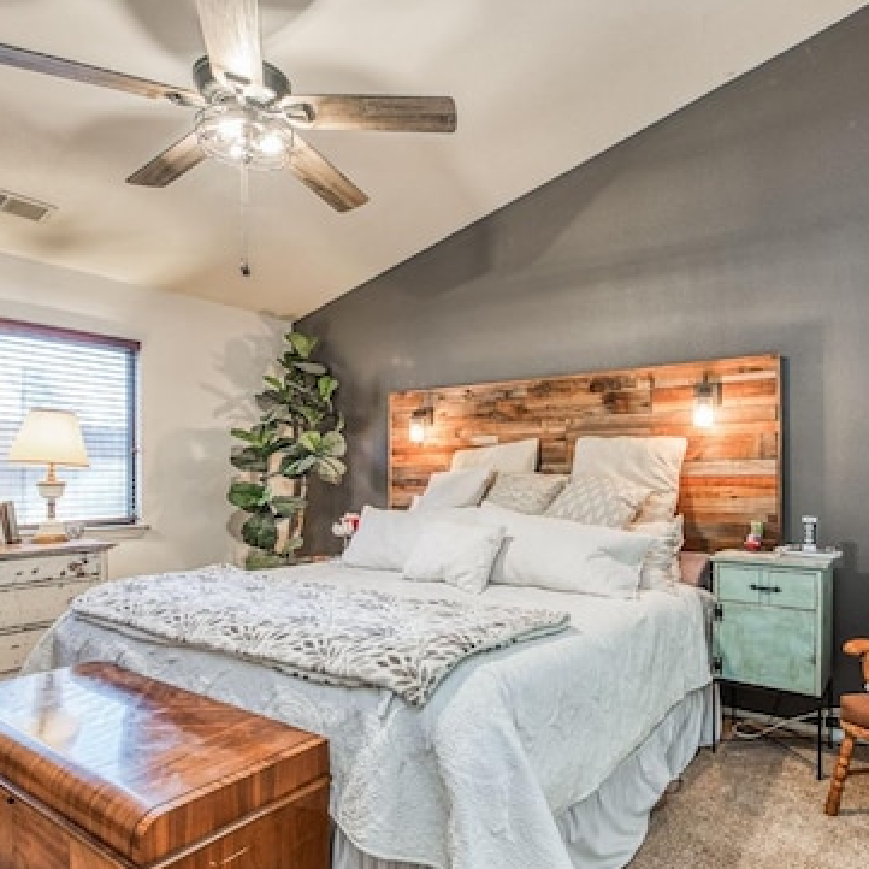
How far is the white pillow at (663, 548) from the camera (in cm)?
301.6
